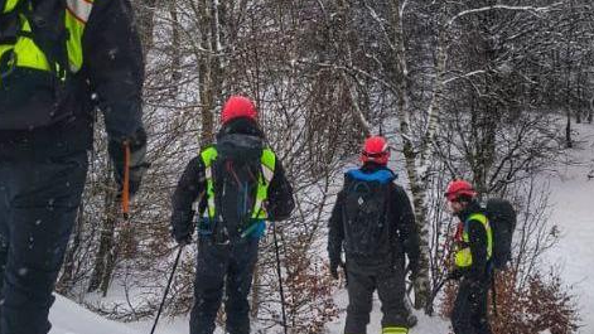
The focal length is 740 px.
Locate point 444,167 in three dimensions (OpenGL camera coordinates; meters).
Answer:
(2.81, 0.00, -13.88)

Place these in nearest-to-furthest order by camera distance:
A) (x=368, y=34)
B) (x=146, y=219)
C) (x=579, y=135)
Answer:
(x=579, y=135)
(x=146, y=219)
(x=368, y=34)

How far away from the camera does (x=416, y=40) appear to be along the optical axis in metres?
14.5

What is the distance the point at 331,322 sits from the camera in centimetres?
1140

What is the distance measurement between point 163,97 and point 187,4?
5.40ft

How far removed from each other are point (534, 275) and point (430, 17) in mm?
6795

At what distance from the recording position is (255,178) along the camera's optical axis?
4609 millimetres

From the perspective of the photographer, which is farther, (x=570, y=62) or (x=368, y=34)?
(x=368, y=34)

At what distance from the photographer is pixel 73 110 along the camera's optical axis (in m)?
2.26

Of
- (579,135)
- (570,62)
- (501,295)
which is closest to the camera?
(579,135)

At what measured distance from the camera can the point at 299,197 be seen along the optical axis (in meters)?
11.4

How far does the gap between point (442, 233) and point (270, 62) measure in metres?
4.20

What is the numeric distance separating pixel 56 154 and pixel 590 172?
1.54 m

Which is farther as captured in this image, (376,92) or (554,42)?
(376,92)

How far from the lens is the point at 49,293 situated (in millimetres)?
2316

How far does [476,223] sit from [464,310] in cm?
75

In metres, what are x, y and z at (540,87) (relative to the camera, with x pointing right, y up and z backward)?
(3.28, 1.07, -9.74)

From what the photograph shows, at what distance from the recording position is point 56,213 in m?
2.24

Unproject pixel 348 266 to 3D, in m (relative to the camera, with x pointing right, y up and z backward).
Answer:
(0.42, -0.80, -5.88)

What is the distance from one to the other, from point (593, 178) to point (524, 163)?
1087 cm

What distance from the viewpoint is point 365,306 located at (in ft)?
19.0

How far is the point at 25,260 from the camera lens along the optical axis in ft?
7.29

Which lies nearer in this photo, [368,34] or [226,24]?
[226,24]
